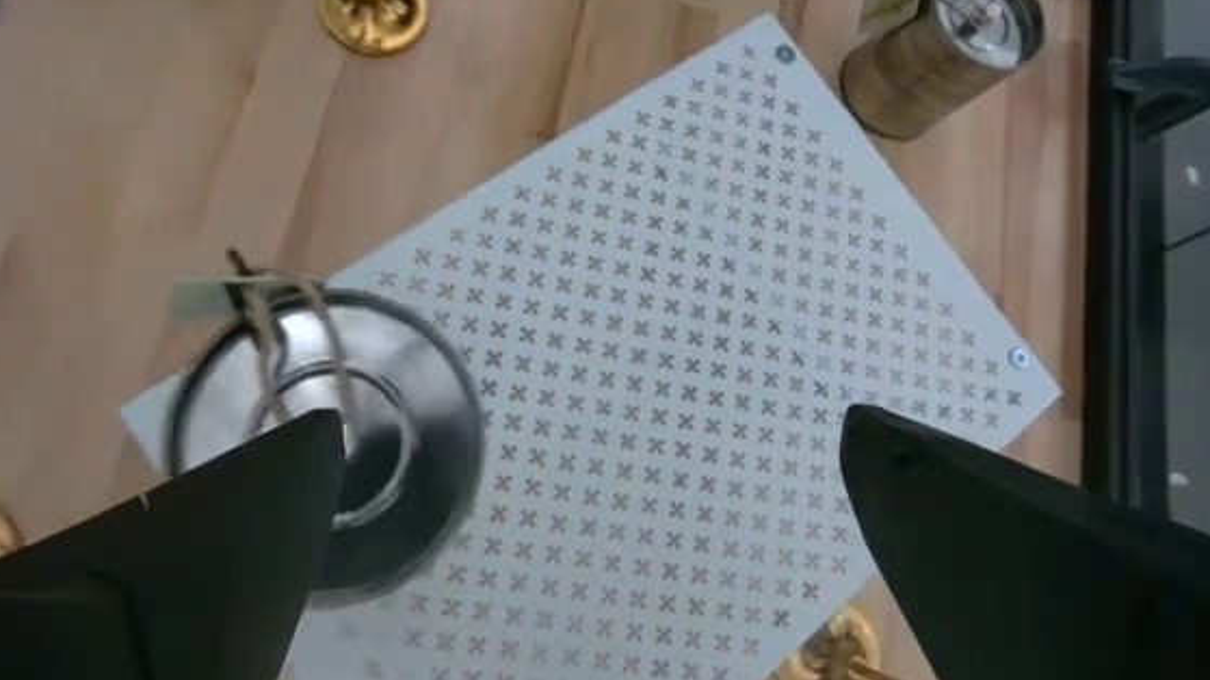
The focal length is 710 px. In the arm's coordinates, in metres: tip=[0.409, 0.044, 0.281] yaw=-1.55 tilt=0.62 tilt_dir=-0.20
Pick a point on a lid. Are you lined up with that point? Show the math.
Lid: pixel (429, 442)
Where the gripper would land if lowered vertically: (492, 469)
Error right in the image ≈ -0.024 m
Error up in the image ≈ 0.003 m
Image right, in the arm's axes = (cos(yaw), sin(yaw)) = (cos(-1.55), sin(-1.55)) = (0.021, -1.000)
Image up, in the arm's axes = (-sin(yaw), cos(yaw)) = (1.000, 0.021)
Move = error right × image right + error up × image up = -0.024 × (0.021, -1.000) + 0.003 × (1.000, 0.021) = (0.002, 0.024) m
Target = tip + move = (0.409, 0.044) + (0.002, 0.024) = (0.411, 0.068) m
Length of the move = √(0.002² + 0.024²) = 0.024 m
Lined up (within 0.02 m)? 0.024 ≥ 0.02, so no
